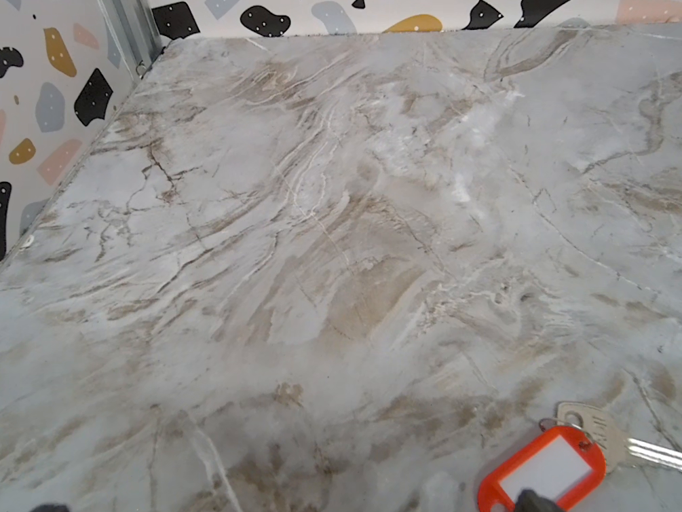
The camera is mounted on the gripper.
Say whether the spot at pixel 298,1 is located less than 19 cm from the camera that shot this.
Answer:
no
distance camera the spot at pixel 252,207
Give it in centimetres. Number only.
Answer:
27.6
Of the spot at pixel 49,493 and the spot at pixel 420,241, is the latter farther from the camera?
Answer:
yes
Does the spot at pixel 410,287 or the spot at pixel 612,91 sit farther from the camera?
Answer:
spot at pixel 612,91
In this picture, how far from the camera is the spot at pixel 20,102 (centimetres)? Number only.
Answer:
33.3
